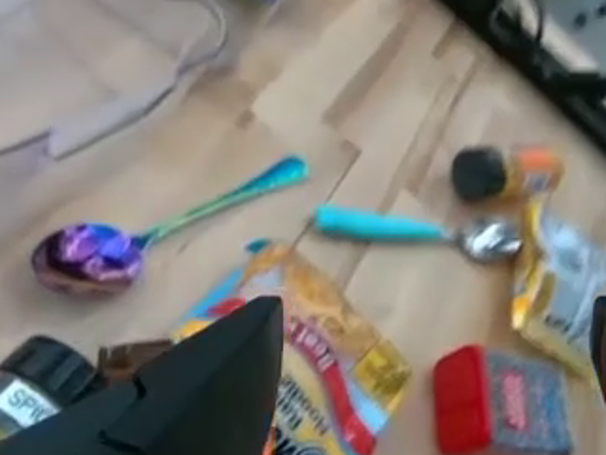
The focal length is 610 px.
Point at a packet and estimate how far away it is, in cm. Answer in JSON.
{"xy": [563, 265], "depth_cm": 48.5}
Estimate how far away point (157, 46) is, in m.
0.428
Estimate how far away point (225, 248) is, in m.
0.379
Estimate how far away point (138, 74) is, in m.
0.407
